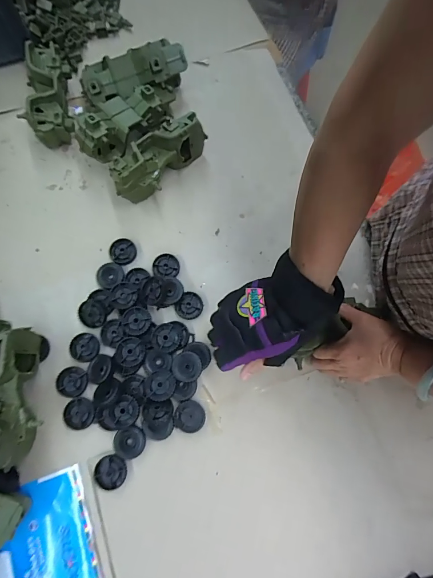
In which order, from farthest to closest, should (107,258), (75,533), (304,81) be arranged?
(304,81)
(107,258)
(75,533)

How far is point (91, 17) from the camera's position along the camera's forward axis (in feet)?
2.36

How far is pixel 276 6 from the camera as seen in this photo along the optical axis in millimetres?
891

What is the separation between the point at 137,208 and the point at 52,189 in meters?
0.17

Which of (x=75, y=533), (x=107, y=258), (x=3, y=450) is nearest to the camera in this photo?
(x=3, y=450)

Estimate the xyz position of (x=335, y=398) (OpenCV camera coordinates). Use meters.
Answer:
(0.178, 0.163, 0.515)

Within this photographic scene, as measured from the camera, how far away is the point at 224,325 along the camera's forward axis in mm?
461

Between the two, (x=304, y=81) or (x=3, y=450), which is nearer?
(x=3, y=450)

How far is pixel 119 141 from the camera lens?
1.906 ft

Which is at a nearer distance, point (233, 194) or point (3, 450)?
point (3, 450)

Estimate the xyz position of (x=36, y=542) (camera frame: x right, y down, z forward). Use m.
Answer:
(-0.243, 0.343, 0.466)

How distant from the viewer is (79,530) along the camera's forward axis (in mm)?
463

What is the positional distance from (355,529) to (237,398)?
0.757ft

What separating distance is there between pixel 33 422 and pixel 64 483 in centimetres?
10.5

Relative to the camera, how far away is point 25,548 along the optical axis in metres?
0.46

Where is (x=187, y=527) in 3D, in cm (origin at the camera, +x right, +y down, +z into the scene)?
(-3.9, 32.3, 46.7)

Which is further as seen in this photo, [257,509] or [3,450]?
[257,509]

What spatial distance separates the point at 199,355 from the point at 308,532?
0.913 ft

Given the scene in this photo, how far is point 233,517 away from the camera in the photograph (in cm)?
47.0

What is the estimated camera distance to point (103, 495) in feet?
1.56

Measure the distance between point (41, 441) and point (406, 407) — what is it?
529 millimetres

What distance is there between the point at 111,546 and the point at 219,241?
46.5 centimetres

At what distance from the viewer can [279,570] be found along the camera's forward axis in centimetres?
45.1
